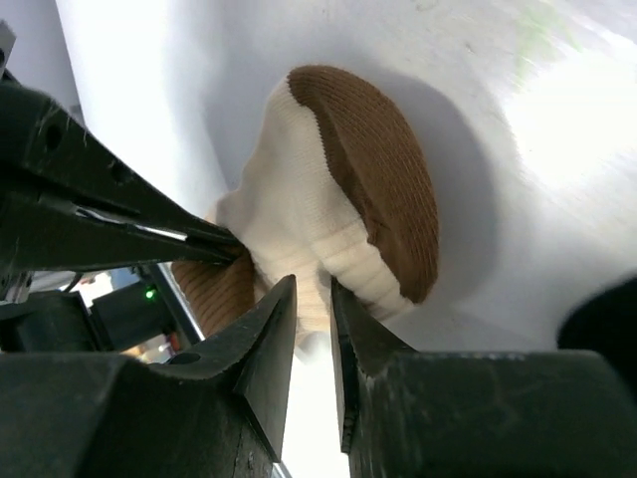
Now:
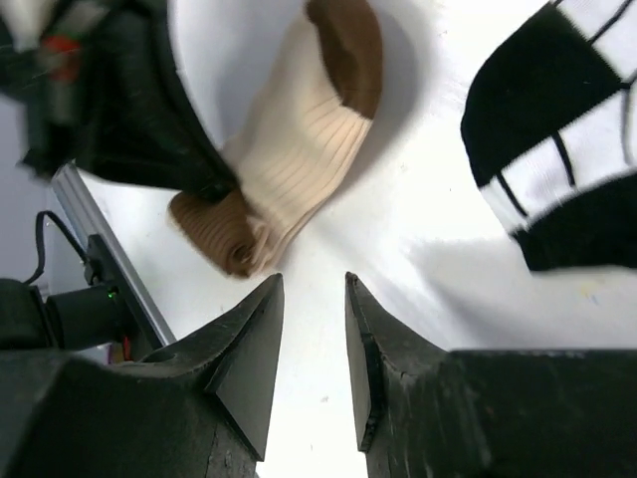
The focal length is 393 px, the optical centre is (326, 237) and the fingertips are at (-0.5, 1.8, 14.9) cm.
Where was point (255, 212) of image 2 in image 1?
[262, 282]
